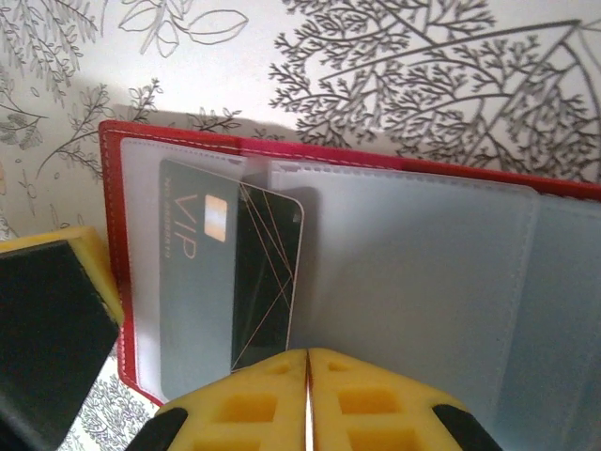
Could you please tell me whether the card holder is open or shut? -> It is open.
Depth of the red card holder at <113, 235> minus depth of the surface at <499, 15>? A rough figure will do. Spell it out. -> six centimetres
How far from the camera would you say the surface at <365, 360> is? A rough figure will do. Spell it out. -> nine centimetres
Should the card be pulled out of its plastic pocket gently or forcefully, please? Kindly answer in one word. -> Gently
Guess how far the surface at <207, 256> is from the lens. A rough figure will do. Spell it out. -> eleven centimetres
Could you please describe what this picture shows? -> A red-edged card holder with clear plastic pockets lies open on a surface with a black-and-white plant pattern, holding a grey and black VIP card, with yellow gripper fingers at the edge of the view.
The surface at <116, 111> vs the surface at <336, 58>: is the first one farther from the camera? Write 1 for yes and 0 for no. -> 1
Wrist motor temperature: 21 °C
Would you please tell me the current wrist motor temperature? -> 21 °C
